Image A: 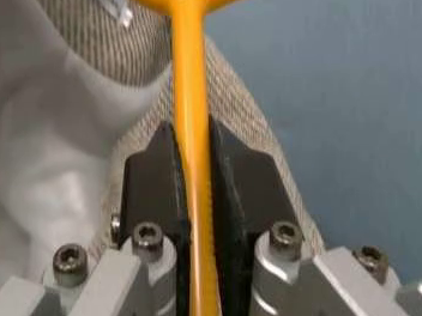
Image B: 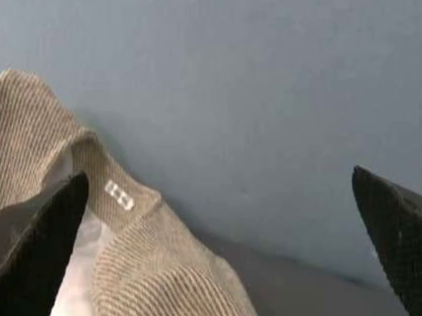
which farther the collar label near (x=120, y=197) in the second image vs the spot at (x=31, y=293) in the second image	the collar label near (x=120, y=197) in the second image
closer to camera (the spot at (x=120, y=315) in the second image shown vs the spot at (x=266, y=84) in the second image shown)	the spot at (x=120, y=315) in the second image shown
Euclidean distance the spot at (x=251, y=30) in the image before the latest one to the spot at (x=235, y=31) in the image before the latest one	0.7 inches
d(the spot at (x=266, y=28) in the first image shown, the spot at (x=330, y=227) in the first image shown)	7.9 inches
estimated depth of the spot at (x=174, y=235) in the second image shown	14.8 inches
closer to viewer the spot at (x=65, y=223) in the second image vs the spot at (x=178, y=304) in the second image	the spot at (x=65, y=223) in the second image
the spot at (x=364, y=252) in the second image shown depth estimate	17.7 inches
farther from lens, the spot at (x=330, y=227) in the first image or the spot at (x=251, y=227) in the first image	the spot at (x=330, y=227) in the first image
